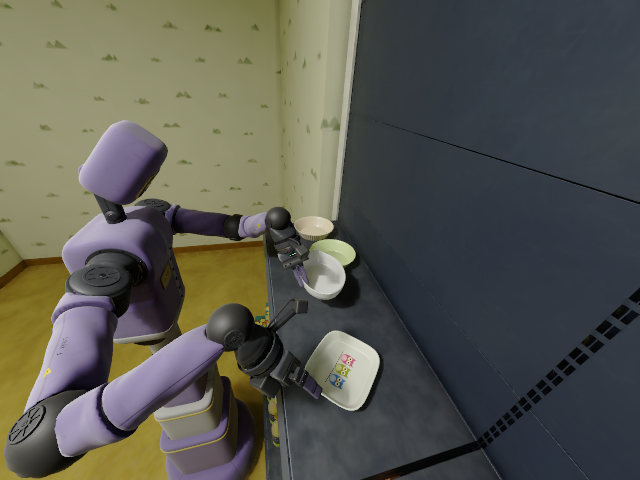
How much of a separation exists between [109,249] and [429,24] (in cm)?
79.3

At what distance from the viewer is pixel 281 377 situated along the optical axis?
35.0 centimetres

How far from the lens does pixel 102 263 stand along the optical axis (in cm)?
46.6

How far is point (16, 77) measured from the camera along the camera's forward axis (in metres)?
1.751

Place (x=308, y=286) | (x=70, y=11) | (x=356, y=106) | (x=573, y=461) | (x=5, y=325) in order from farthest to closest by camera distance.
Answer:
(x=5, y=325)
(x=70, y=11)
(x=356, y=106)
(x=308, y=286)
(x=573, y=461)

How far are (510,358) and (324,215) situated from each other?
921 millimetres

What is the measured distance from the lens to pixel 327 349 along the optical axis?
1.880 feet

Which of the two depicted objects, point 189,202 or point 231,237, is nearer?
point 231,237

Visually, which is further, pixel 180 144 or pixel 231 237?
pixel 180 144

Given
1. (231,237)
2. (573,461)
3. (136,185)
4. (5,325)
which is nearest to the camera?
(573,461)

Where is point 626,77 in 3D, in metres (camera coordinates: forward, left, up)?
(0.233, -0.299, 0.159)

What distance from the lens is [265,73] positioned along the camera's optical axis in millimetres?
2087

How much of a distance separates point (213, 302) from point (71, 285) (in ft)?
6.395

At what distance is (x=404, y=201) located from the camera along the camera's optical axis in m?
0.609

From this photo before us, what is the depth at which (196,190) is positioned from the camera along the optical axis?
2.476 meters

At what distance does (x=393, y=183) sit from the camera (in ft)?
2.139

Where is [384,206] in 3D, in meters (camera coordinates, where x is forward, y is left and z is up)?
(0.710, -0.192, 0.100)

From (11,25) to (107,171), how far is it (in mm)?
2442

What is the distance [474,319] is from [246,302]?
2.092 metres

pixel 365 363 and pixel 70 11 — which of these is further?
pixel 70 11

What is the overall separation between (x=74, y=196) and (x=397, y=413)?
312.4 cm

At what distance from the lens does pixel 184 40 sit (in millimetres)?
1855

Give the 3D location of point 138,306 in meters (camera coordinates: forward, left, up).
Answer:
(0.580, 0.441, -0.161)
